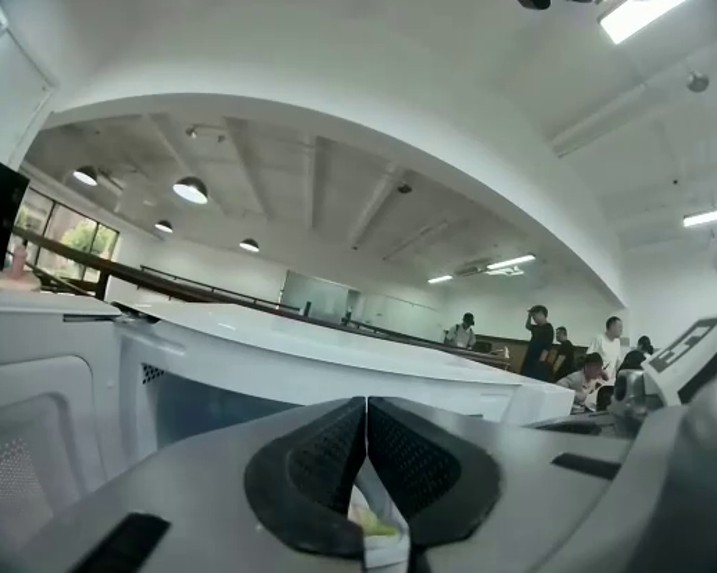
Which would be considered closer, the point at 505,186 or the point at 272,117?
the point at 272,117

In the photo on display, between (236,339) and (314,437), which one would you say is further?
(236,339)

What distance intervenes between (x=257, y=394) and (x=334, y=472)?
7.3 centimetres

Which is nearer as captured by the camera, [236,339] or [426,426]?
[426,426]

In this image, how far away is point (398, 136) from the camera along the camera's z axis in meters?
1.168

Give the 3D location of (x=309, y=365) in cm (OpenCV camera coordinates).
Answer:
(-3.1, 5.1, 12.8)

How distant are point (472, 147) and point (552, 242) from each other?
4.072ft

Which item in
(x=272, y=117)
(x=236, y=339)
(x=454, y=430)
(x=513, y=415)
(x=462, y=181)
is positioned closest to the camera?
(x=454, y=430)

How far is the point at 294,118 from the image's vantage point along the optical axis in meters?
1.133

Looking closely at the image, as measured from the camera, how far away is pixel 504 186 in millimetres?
1364

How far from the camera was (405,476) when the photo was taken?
6.6 centimetres

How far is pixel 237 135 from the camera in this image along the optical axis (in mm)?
2947

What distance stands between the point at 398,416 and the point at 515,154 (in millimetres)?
2370

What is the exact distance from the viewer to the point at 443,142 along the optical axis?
4.119ft

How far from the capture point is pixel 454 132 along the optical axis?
1.302 m

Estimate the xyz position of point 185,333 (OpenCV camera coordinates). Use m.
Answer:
(-0.109, 0.029, 0.109)

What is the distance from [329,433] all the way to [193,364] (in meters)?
0.101

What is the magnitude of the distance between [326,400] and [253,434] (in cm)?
7.6

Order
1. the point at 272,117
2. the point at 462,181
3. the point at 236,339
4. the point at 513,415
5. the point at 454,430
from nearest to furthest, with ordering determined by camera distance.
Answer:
the point at 454,430 → the point at 236,339 → the point at 513,415 → the point at 272,117 → the point at 462,181

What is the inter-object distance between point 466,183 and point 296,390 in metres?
1.698

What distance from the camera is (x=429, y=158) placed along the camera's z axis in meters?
1.244

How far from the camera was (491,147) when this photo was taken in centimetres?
139.7

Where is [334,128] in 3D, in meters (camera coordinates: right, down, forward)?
(-0.155, -1.019, 1.174)
